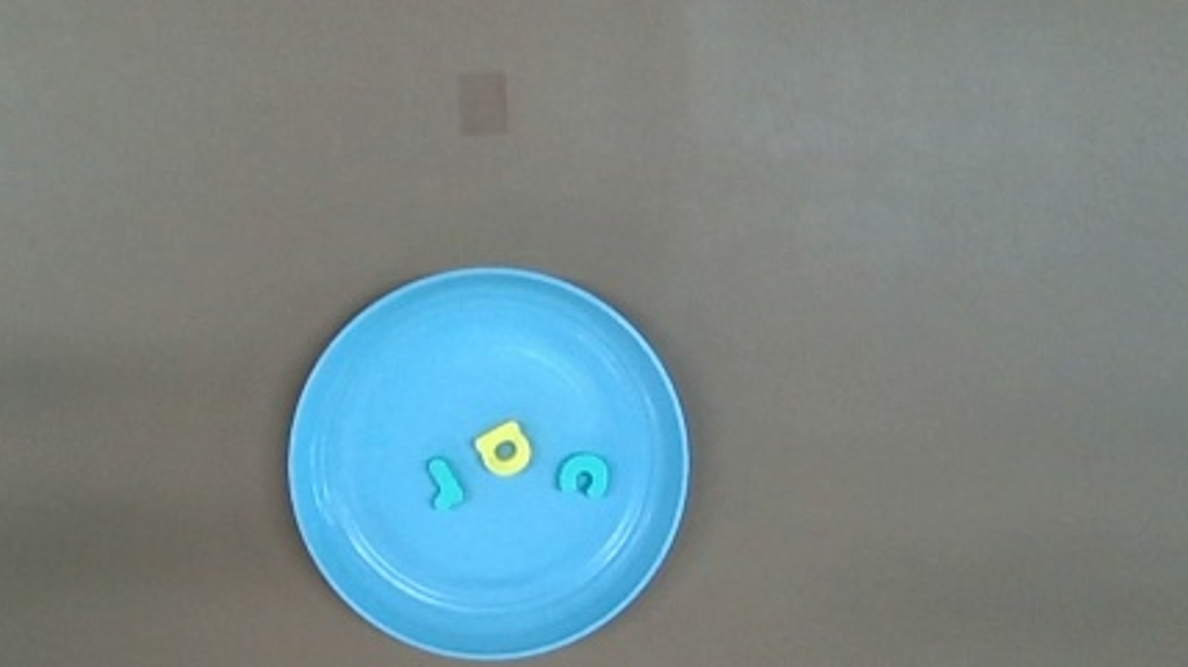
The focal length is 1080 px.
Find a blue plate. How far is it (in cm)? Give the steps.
Pixel: (397, 565)
Opposite edges: (289, 464), (688, 464)
Size in the image = 688 − 289 = 399 px
True size ≈ 19.9 cm
Depth = focal length × true size / size in the image = 1080 × 19.9 / 399 = 53.9 cm
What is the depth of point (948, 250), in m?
0.547
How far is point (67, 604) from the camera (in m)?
0.567
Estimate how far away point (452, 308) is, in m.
0.542
